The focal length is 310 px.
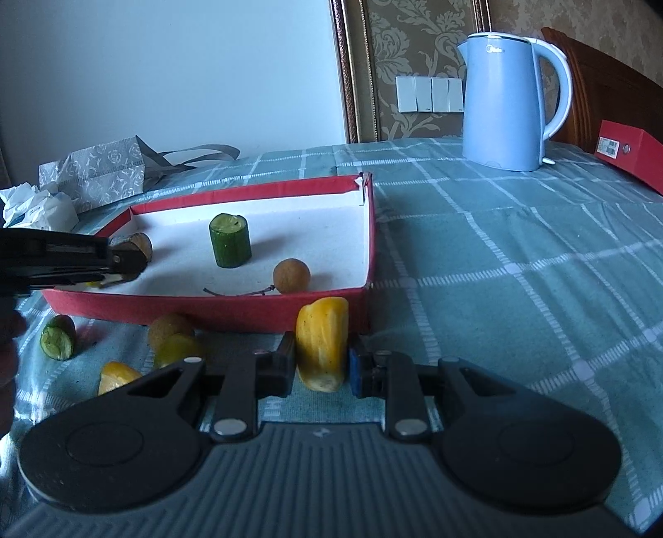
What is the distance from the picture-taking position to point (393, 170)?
0.436 metres

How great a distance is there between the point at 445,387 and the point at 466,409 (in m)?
0.017

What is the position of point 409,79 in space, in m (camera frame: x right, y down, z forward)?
(0.208, -0.428, 0.608)

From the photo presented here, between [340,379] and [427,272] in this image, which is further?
[427,272]

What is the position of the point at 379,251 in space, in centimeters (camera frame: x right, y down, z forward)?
(5.0, -1.0, 25.6)

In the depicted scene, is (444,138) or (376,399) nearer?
(376,399)

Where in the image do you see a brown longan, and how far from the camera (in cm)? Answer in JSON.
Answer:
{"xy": [291, 276], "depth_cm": 20.3}

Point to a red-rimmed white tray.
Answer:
[369, 232]

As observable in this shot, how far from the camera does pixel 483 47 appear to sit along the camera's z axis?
1.141 feet

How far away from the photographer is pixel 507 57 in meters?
0.329

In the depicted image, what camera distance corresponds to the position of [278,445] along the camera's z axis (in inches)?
2.04

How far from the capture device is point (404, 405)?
0.065 m

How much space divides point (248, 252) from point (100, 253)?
131 millimetres

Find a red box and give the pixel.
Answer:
[630, 155]

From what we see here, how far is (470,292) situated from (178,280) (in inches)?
9.23

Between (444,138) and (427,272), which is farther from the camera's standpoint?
(444,138)

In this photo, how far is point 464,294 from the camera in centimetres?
19.8

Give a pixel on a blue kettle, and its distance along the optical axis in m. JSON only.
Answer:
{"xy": [504, 102], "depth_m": 0.372}

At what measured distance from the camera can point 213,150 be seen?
587mm

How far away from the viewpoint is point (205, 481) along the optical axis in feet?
0.131

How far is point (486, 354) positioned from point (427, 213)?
18.8 centimetres
